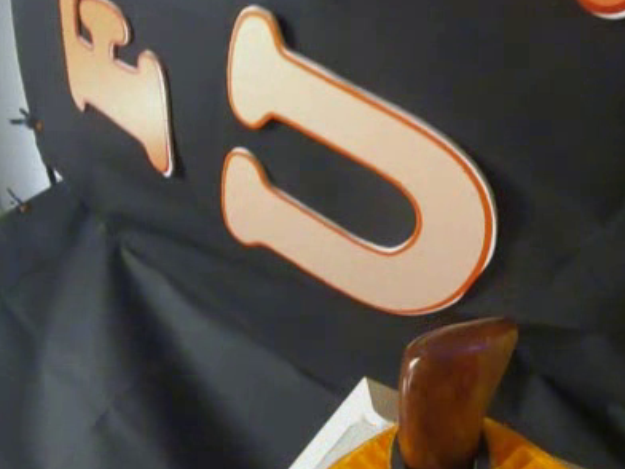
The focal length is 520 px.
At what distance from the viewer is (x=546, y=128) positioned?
35.3cm

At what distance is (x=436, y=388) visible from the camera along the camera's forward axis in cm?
10.7

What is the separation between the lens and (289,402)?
0.833 metres

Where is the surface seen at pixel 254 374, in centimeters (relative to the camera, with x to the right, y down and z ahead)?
(-10.9, 27.3, 85.8)

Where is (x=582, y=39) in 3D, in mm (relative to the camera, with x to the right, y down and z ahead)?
(182, -154, 293)

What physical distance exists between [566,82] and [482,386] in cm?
30.6

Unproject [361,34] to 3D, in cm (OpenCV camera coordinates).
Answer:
(3.4, -18.4, 38.6)

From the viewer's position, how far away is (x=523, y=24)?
309mm

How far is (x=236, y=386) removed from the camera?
34.21 inches

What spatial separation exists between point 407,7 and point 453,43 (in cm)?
4.9

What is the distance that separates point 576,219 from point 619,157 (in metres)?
0.077

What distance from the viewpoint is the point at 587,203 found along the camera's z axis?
1.227ft

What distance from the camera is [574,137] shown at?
0.345 meters

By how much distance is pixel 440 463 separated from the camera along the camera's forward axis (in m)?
0.111

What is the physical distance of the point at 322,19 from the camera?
1.306ft
